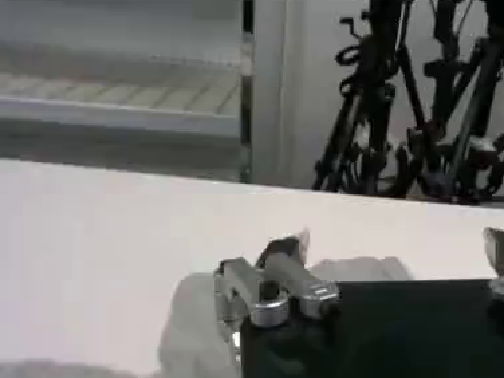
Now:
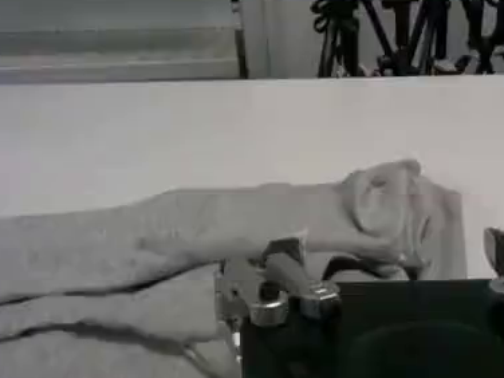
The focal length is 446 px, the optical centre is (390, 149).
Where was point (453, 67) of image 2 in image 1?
[491, 147]
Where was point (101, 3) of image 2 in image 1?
[93, 19]
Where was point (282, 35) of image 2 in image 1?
[297, 79]
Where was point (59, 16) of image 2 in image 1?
[41, 28]
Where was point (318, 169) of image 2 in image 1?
out of view
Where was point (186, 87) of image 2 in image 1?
[156, 187]
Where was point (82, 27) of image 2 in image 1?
[67, 43]
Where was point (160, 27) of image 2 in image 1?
[157, 55]
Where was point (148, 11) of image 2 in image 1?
[146, 35]
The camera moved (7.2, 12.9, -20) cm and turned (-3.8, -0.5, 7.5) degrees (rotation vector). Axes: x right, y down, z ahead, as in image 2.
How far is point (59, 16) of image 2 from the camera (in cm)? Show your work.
In image 1: (41, 28)
Lens distortion: small
Without the rotation = (41, 28) rotated by (3.8, 0.5, -7.5) degrees = (27, 44)
Shift in x = 27 - 59 = -32 px
Pixels from centre = 27 - 390 = -363 px
Depth = (focal length × move right - pixels from centre × move ahead) / shift = (446 × 7.2 - (-363) × (-20)) / (-32) = (3211.2 - 7260) / (-32) = -4048.8 / (-32) = 126.5 cm
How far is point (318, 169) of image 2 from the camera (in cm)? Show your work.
In image 1: out of view, so can't triangulate
Depth by eye ≈ 42.0 cm
